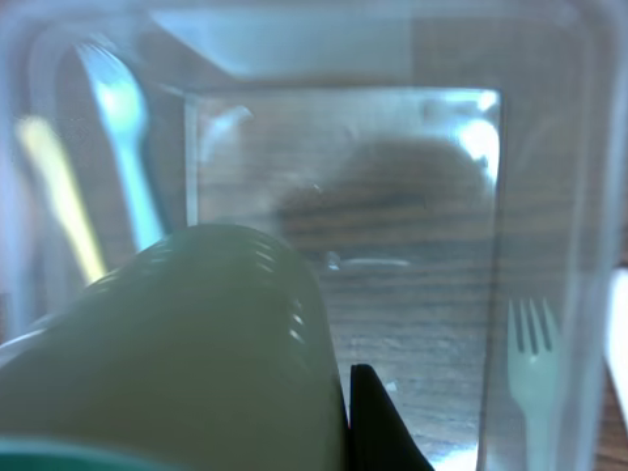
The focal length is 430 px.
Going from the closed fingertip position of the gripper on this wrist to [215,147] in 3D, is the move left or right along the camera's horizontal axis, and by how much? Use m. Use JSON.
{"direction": "left", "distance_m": 0.057}

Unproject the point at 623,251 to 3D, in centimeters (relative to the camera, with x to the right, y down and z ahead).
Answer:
(14.2, 0.7, 18.5)

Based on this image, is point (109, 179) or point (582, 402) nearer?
point (582, 402)

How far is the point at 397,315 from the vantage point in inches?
8.56

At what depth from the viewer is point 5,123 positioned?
263 millimetres

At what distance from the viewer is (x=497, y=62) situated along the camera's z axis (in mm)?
188

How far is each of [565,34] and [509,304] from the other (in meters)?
0.125

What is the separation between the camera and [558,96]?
0.184 meters

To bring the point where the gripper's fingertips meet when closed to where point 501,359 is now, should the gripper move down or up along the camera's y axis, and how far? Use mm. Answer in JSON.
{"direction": "down", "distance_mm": 27}

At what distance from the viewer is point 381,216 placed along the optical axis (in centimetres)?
21.2

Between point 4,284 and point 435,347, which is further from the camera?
point 4,284

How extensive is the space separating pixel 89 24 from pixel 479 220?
0.235m

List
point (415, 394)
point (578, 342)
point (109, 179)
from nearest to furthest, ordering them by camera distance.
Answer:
1. point (578, 342)
2. point (415, 394)
3. point (109, 179)

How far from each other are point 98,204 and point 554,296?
25.2cm

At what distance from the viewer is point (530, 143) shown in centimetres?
18.9

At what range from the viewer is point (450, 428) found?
0.718 feet

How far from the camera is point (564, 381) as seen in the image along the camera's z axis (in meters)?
0.200

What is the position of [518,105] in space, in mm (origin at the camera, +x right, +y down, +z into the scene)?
(94, -60, 188)

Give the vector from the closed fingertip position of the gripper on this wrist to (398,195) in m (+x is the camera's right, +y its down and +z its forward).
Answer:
(0.037, -0.054, 0.114)

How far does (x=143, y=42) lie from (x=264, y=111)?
0.080 meters

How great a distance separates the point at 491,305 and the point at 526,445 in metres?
0.076

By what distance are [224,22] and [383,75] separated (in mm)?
88

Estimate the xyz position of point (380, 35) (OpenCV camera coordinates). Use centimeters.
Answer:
(3.2, -9.5, 20.0)

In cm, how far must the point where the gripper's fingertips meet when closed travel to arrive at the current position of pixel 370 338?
13.2

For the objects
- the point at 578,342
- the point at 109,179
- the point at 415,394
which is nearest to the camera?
the point at 578,342

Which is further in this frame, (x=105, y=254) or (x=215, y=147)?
(x=105, y=254)

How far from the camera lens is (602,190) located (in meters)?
0.184
